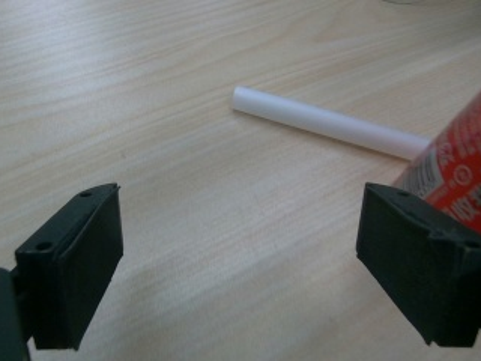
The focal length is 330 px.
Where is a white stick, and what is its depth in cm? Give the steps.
Pixel: (381, 139)
Edges: (326, 134), (333, 111)
Apparent span = sqrt((333 - 326)^2 + (134 - 111)^2) = 24 px
Actual span ≈ 1.2 cm
Depth = focal length * actual span / apparent span = 330 * 1.2 / 24 = 16.5 cm
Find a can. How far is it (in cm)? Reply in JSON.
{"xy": [469, 175], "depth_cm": 9.1}
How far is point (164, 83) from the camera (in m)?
0.179
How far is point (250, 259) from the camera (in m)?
0.128
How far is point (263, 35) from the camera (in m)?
0.208
